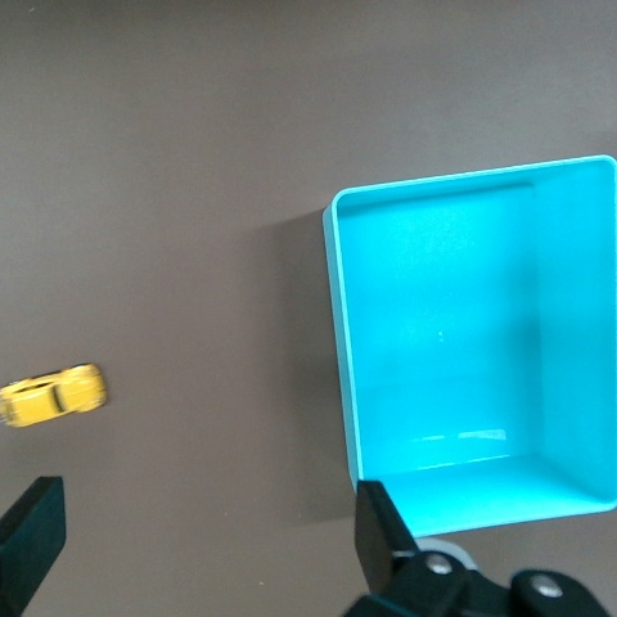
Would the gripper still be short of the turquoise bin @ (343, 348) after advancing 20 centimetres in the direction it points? yes
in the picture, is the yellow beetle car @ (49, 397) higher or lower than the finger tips The yellow beetle car @ (49, 397) is higher in the picture.
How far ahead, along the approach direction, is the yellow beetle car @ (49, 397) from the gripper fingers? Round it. I'd say 13 inches.
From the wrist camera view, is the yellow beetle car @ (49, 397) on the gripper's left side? yes
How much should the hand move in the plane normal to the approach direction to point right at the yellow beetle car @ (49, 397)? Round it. It's 7 inches to the left and 3 inches down.
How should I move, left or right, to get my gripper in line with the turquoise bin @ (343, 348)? Easy: right.
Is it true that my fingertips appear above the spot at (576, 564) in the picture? Yes.
